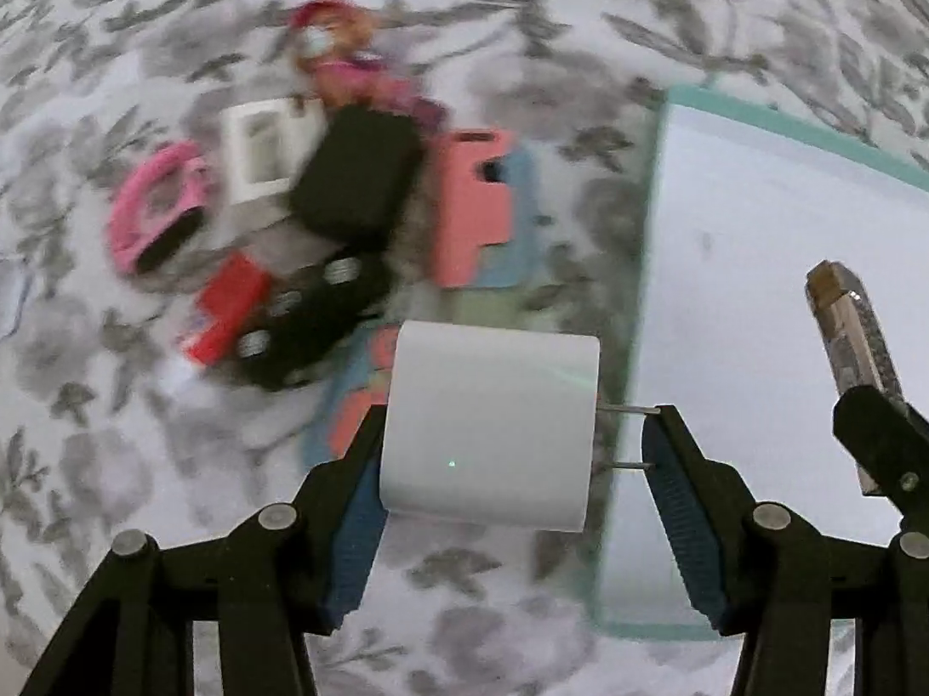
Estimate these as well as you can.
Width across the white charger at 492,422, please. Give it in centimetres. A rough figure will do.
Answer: Best guess: 4 cm.
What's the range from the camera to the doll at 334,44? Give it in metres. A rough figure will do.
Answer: 0.22 m from the camera.
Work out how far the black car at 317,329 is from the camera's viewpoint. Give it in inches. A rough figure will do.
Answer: Somewhere near 7 in.
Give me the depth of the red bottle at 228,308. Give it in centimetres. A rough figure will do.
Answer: 19 cm.
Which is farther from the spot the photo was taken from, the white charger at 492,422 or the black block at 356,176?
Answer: The black block lies farther out.
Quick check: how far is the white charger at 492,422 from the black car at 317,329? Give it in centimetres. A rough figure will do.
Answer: roughly 12 cm
